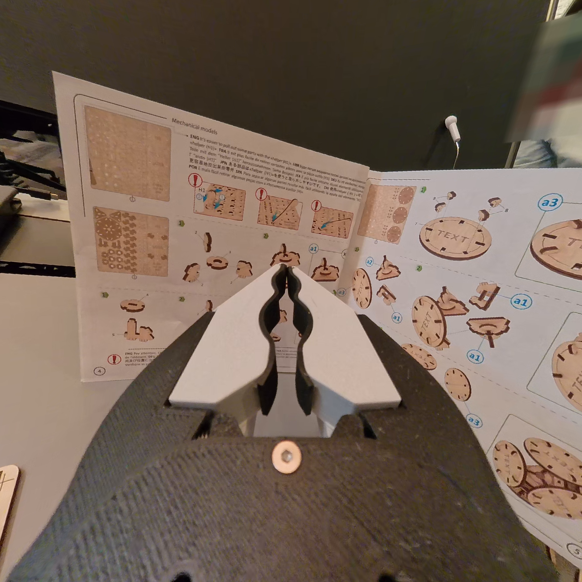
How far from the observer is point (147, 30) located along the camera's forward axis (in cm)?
12.8

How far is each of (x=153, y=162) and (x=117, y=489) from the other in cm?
14.3

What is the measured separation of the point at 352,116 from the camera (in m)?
0.191

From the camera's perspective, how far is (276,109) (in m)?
0.166

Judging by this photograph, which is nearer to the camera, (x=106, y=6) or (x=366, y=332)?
(x=366, y=332)

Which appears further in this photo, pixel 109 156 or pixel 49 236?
pixel 49 236

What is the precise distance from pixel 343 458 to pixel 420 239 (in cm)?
13.7

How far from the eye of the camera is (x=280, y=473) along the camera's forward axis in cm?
4.9

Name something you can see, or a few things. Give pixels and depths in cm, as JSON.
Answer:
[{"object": "open instruction booklet", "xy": [245, 201], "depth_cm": 15.3}, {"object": "pale grey table", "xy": [38, 409], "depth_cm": 14.1}, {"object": "dark wall panel", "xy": [283, 63], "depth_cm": 16.1}, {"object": "thin wooden sheet", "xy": [8, 491], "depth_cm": 11.1}, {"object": "small white microphone", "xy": [452, 127], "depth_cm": 22.7}]

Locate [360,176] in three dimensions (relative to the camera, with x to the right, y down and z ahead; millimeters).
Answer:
(48, -79, 168)

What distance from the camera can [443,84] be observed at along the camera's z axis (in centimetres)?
21.9

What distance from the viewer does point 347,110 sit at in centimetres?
18.9

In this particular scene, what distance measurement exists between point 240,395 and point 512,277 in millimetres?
129

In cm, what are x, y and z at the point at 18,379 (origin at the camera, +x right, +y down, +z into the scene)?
(-16.7, 5.5, 15.0)

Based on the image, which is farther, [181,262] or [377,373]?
[181,262]

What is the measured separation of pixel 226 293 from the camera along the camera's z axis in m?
0.169

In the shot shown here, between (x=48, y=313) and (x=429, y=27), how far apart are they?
38.2 cm

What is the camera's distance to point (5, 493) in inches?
4.34
